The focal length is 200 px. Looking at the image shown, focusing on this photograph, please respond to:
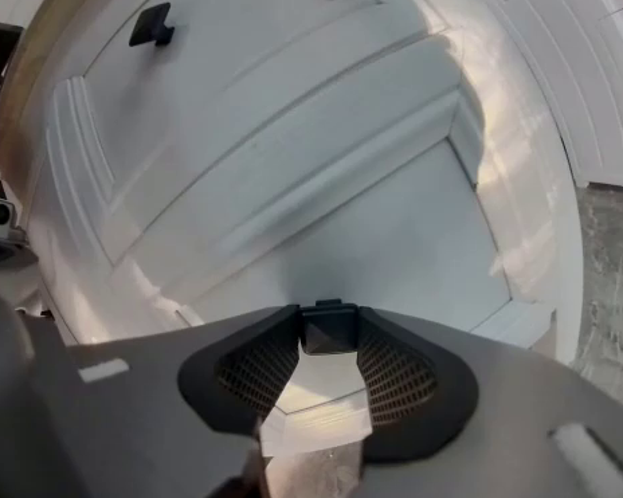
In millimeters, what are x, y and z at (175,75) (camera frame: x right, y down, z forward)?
(-94, -106, 90)

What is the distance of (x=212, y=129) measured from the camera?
0.106 metres

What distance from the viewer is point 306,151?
0.374 feet

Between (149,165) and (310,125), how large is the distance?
0.116 m

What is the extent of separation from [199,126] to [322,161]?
0.267 feet

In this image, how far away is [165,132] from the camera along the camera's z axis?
10.5 cm

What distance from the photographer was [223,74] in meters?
0.089

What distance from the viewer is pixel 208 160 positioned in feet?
0.377

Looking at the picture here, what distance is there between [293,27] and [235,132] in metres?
0.073

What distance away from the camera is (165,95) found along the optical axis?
0.313 ft

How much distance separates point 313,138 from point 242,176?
0.051m

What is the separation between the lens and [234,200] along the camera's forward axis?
129 mm

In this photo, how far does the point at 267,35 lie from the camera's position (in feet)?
0.255

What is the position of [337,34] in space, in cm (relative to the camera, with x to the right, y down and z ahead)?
(1.2, -12.4, 7.8)

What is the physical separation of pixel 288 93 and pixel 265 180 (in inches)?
2.18

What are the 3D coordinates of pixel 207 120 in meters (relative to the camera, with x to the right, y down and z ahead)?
(-0.066, -0.076, 0.103)

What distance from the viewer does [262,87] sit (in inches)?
3.73

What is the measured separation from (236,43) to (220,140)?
2.42 inches
